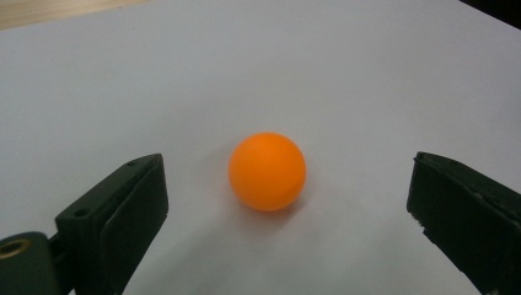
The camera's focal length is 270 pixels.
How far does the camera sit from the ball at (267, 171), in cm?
12.2
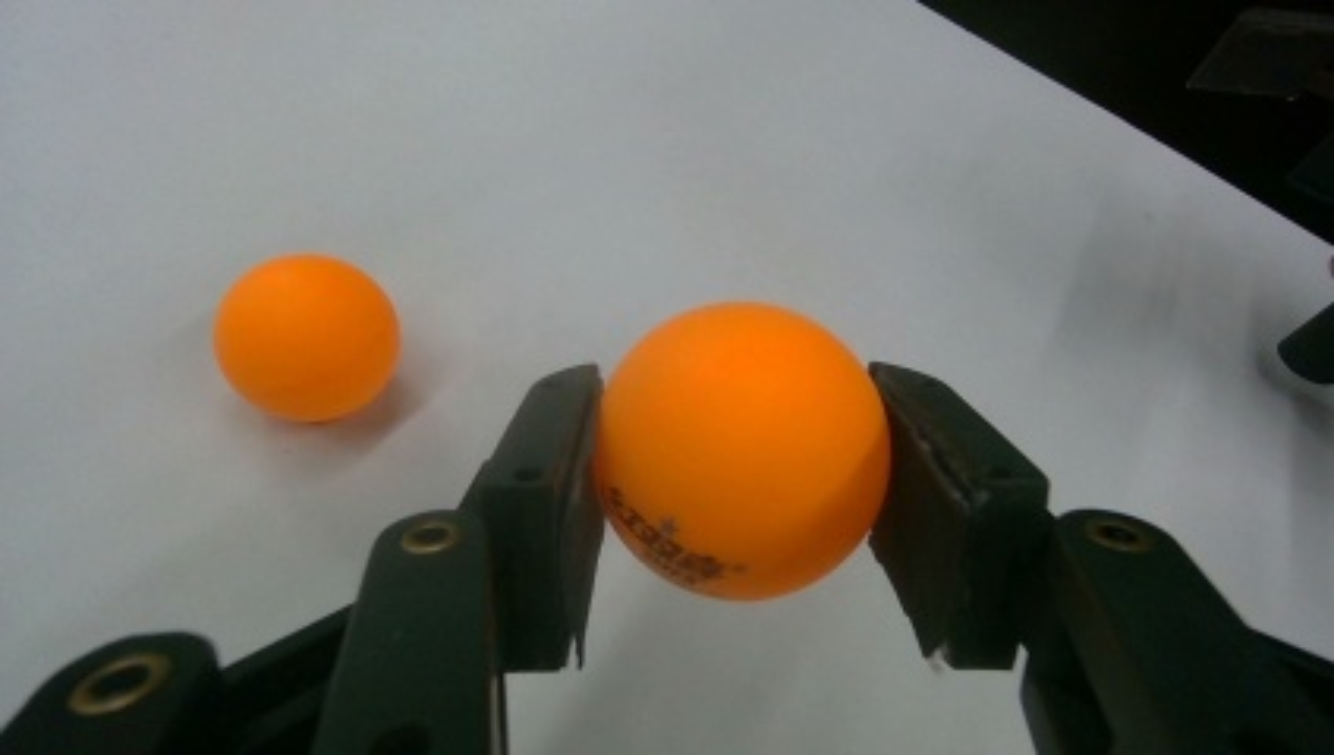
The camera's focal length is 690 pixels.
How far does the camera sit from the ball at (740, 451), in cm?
6.7
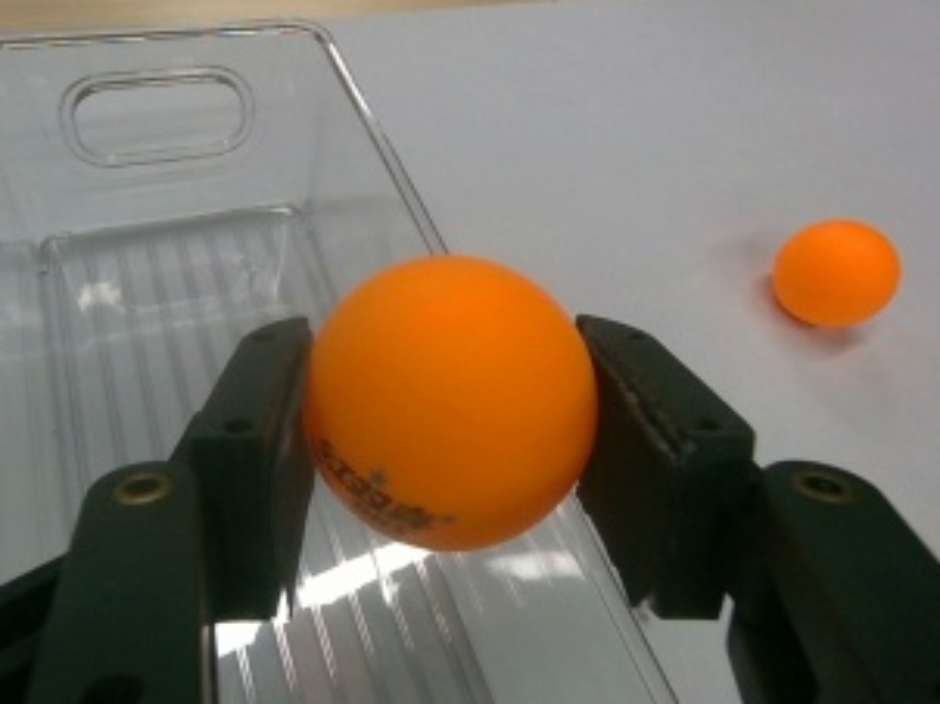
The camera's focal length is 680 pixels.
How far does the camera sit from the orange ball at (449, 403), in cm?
6.7
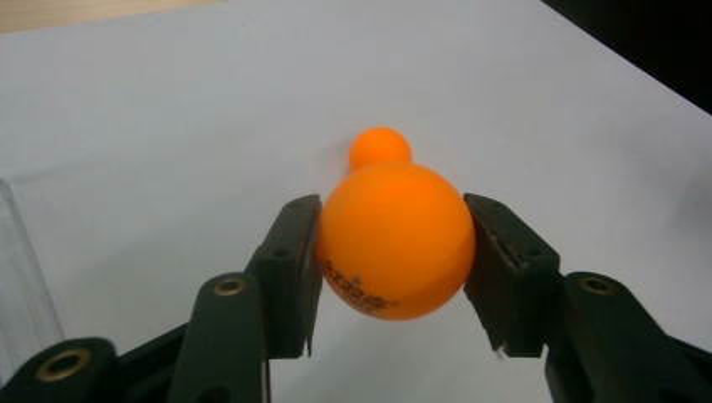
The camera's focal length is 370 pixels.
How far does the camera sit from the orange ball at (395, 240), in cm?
6.7
